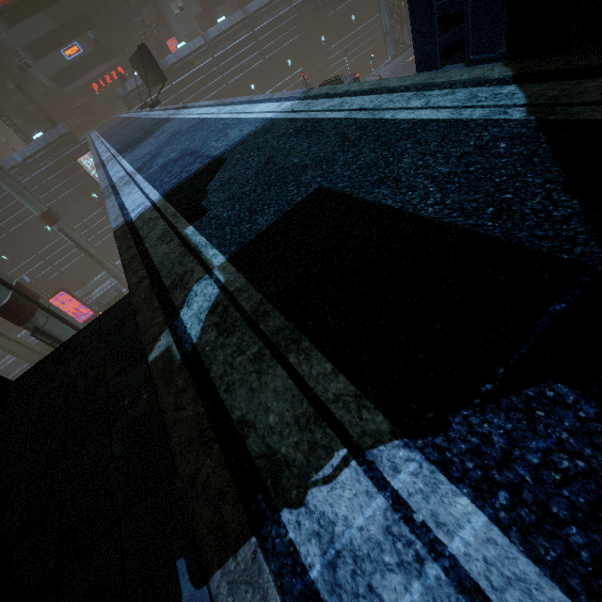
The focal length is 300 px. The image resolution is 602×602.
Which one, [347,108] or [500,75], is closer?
[500,75]

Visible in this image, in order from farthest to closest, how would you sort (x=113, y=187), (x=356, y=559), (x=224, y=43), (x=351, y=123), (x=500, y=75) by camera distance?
(x=224, y=43) > (x=113, y=187) > (x=351, y=123) > (x=500, y=75) > (x=356, y=559)

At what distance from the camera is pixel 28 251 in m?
34.2

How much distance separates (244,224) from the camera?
11.9ft

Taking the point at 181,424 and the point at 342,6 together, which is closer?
the point at 181,424

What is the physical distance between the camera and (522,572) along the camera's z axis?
1037mm

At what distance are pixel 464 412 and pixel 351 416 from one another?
0.55 meters

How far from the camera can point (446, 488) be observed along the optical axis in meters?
1.26

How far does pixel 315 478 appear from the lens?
1.50m

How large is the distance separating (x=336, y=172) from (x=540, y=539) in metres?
3.40

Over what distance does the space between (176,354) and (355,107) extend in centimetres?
442

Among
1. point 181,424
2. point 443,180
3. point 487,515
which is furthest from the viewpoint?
point 443,180

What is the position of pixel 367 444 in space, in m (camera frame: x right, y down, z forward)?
(0.33, 0.71, 1.50)

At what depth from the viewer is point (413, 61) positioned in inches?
1199

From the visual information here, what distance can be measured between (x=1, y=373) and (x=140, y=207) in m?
40.0

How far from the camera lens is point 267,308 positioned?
2.47 m

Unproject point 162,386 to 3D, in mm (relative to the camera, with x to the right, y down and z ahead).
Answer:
(-1084, 665, 2352)

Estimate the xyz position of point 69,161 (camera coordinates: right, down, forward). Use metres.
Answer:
(-25.04, -15.08, 32.50)

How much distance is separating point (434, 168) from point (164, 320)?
2.92m

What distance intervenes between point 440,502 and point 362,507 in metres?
0.33

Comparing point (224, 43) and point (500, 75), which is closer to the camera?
point (500, 75)

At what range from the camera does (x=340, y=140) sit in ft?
13.3

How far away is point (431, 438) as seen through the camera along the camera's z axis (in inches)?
55.2
